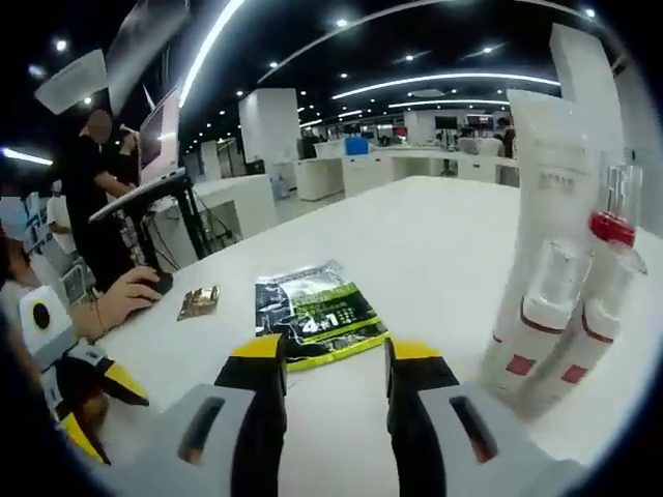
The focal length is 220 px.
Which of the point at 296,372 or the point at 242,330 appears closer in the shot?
the point at 296,372

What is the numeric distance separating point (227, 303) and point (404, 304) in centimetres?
20.8

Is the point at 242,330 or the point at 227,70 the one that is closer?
the point at 242,330

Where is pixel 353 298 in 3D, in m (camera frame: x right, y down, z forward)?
(0.019, 0.060, 0.227)

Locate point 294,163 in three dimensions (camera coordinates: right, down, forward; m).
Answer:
(-0.708, -1.363, 3.547)

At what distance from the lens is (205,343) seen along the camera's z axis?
181mm

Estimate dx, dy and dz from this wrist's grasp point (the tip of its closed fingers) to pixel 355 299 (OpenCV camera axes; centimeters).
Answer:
(1.0, 0.5, 9.8)

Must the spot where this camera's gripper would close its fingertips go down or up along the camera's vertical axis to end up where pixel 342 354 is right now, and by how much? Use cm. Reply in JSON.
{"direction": "down", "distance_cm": 3.7}

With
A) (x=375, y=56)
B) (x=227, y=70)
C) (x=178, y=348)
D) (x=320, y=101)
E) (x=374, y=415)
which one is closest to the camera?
(x=374, y=415)

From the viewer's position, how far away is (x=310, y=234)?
16.18 inches

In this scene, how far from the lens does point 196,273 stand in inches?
12.68

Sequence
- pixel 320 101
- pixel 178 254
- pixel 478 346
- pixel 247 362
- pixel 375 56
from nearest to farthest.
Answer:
pixel 247 362
pixel 478 346
pixel 178 254
pixel 375 56
pixel 320 101

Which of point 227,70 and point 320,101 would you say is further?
point 320,101

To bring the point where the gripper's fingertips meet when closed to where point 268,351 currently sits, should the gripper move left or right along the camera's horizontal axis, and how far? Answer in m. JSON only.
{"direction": "left", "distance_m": 0.042}

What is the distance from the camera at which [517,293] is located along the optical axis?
99 mm

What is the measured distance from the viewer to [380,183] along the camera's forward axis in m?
2.60

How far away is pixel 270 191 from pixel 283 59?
9.406ft

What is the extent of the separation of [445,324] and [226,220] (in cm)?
202.5

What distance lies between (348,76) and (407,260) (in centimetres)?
502.8

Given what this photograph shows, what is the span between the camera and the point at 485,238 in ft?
1.00

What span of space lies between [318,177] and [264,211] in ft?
5.82

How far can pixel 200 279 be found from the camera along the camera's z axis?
306mm

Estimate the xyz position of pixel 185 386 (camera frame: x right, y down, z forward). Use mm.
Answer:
(-135, 130, 129)

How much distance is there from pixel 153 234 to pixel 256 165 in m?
3.14

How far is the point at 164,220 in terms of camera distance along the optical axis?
1254mm

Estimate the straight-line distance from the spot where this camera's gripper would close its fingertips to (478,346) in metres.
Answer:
0.11

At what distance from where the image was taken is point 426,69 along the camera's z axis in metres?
3.14
